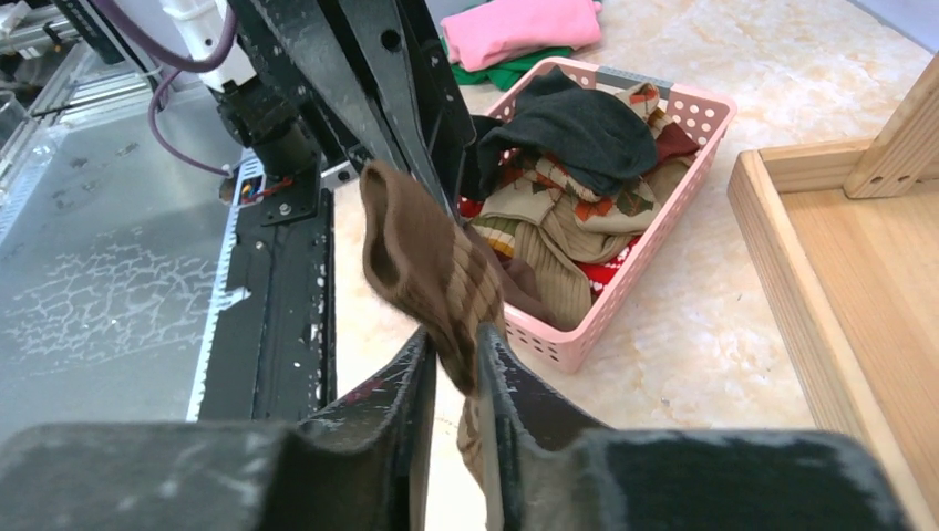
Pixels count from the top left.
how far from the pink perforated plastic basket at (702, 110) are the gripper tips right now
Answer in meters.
The gap from the gripper tips to the pink perforated plastic basket is around 0.407 m.
